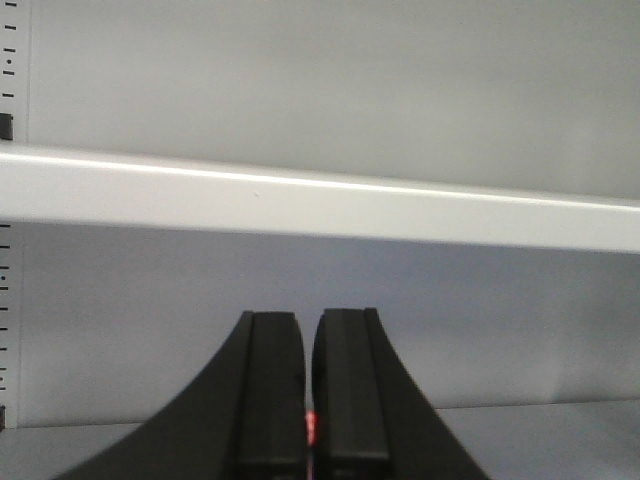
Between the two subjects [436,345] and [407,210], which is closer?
[407,210]

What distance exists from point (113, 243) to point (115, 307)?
0.065 m

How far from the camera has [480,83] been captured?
575mm

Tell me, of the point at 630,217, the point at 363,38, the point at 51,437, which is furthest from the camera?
the point at 363,38

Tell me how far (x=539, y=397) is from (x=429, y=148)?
36.2cm

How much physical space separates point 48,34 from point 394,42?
341mm

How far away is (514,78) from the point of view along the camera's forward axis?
58.6cm

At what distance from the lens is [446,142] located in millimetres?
574

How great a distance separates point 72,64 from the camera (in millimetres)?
460

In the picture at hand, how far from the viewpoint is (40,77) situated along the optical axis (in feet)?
1.486

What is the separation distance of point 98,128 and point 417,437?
0.470 m

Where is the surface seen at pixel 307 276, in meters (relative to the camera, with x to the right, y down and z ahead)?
(0.000, 0.064, 0.540)

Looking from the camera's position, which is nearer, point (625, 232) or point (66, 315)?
point (625, 232)

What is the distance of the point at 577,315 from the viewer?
648 millimetres

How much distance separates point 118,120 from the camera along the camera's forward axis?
18.81 inches

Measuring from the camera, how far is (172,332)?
511 millimetres

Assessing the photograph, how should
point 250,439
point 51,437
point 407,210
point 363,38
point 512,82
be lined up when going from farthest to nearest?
point 512,82 > point 363,38 > point 51,437 > point 407,210 > point 250,439

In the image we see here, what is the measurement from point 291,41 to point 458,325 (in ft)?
1.250

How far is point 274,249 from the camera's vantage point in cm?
52.4

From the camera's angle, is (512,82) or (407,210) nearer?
(407,210)

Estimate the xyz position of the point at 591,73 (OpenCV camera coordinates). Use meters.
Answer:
(0.349, -0.178, 0.613)

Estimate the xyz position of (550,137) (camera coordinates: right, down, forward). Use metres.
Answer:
(0.298, -0.099, 0.611)

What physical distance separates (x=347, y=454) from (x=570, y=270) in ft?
2.143
